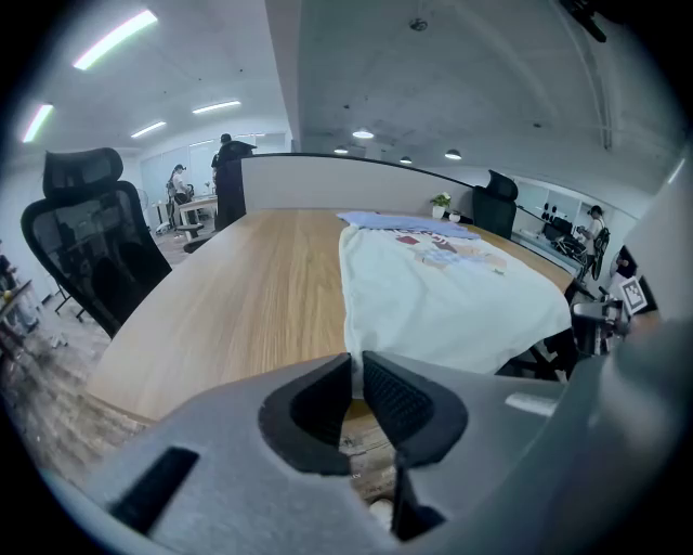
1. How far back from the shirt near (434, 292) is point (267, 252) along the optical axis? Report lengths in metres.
0.081m
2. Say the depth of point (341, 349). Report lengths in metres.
0.131m
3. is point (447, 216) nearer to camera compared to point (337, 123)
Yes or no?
Yes
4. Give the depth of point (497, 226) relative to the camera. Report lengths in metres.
0.923m
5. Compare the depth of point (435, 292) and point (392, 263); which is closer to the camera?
Point (435, 292)
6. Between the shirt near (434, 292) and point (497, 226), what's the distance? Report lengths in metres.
1.245m
